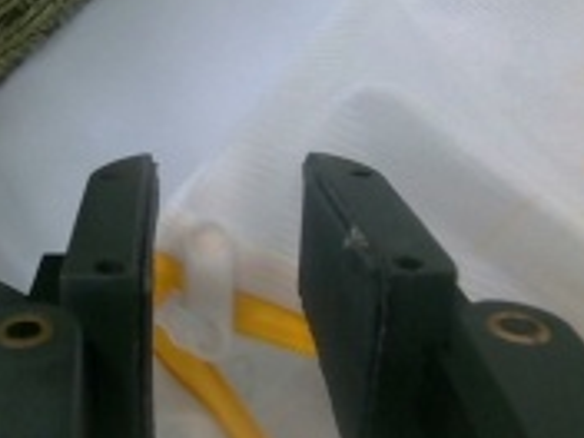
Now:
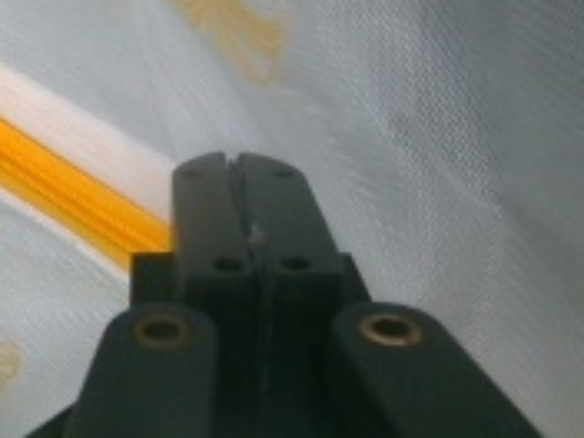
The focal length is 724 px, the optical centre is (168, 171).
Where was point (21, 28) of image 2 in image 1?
hidden
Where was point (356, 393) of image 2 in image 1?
on the gripper
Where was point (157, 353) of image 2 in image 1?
on the gripper
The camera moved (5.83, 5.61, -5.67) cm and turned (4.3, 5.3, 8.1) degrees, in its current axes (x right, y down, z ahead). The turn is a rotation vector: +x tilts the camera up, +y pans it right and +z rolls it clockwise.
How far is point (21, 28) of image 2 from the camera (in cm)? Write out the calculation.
Same point in image 1: hidden, so can't triangulate
Depth by eye ≈ 18.0 cm
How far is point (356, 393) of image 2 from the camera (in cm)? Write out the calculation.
Same point in image 1: it moves with the camera, so can't triangulate
Depth by eye ≈ 6.5 cm
